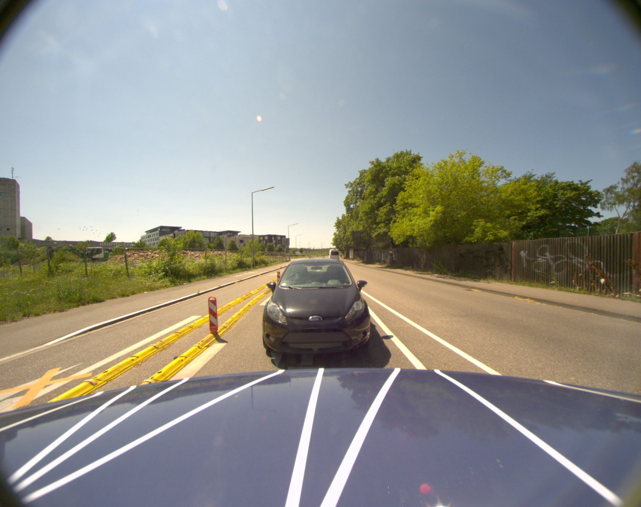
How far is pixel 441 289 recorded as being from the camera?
1090cm

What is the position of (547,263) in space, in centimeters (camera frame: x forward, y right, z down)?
(936, 941, 30)

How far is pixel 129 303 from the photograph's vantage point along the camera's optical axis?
7887 millimetres

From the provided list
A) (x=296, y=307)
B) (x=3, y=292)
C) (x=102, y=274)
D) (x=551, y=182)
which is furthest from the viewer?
(x=551, y=182)

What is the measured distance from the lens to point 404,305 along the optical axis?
741 centimetres

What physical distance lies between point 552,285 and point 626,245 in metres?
2.51

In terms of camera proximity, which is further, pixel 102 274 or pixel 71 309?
pixel 102 274

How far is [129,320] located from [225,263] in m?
12.7

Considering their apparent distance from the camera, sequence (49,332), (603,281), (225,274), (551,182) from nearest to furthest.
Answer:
(49,332) → (603,281) → (225,274) → (551,182)

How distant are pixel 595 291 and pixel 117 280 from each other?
71.7 feet

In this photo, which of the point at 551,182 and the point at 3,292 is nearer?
the point at 3,292

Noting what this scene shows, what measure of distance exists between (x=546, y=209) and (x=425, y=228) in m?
55.6

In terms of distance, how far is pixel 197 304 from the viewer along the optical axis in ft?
26.4

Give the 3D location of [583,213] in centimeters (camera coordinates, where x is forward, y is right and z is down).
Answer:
(4155, 4836, -779)

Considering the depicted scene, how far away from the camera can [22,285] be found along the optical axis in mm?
11779

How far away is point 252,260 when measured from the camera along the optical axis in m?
25.7

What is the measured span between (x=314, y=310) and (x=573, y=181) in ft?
217

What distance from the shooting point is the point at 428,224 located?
13293 mm

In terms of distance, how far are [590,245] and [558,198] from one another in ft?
172

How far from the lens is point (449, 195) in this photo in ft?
47.8

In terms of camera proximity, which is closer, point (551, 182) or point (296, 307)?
point (296, 307)

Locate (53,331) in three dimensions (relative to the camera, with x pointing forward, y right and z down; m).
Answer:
(5.13, -6.12, 1.71)

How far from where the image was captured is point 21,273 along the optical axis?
15187 millimetres
